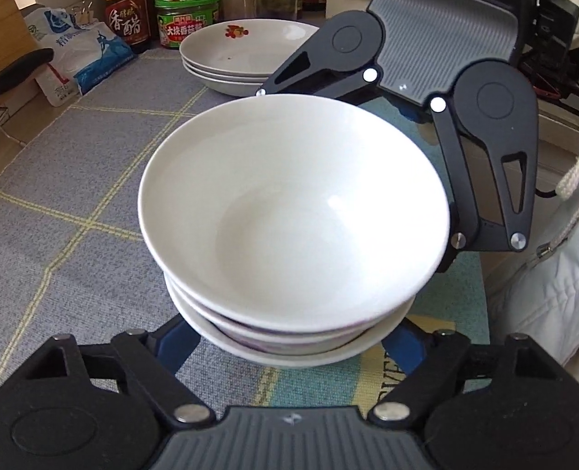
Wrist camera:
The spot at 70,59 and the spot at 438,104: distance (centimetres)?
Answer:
43 centimetres
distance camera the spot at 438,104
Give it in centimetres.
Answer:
14 centimetres
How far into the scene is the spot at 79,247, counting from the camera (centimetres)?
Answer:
20 centimetres
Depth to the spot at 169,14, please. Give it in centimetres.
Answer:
40 centimetres
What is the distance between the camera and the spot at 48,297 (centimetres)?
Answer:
17 centimetres
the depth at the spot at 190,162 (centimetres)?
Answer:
13 centimetres
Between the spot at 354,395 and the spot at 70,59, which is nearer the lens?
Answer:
the spot at 354,395
